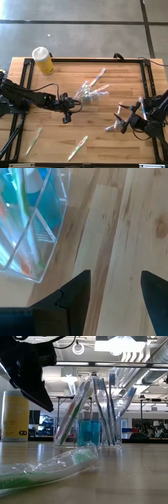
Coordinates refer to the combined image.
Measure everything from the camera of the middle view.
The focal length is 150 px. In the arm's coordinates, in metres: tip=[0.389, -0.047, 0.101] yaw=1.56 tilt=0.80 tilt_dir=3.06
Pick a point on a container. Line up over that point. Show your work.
Container: at (13, 228)
Where the gripper would land: (106, 298)
Gap right in the image ≈ -0.090 m
Gap up in the image ≈ 0.048 m
Image right, in the arm's axes = (cos(yaw), sin(yaw)) = (cos(1.56), sin(1.56)) = (0.011, 1.000)
Image up, in the arm's axes = (-sin(yaw), cos(yaw)) = (-1.000, 0.011)
Move = gap right × image right + gap up × image up = -0.090 × (0.011, 1.000) + 0.048 × (-1.000, 0.011) = (-0.049, -0.089) m
Target = tip + move = (0.389, -0.047) + (-0.049, -0.089) = (0.340, -0.136) m
Distance to move = √((-0.049)² + (-0.089)²) = 0.102 m
Lined up to begin with (within 0.02 m)? 0.102 ≥ 0.02, so no
